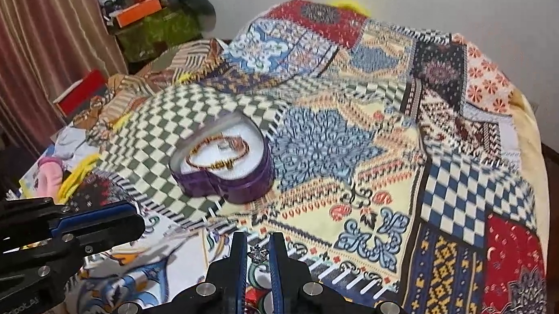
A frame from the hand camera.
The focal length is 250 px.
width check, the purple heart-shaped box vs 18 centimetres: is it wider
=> No.
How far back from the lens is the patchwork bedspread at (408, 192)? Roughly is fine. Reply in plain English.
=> Measured from the camera, the patchwork bedspread is 18 centimetres away.
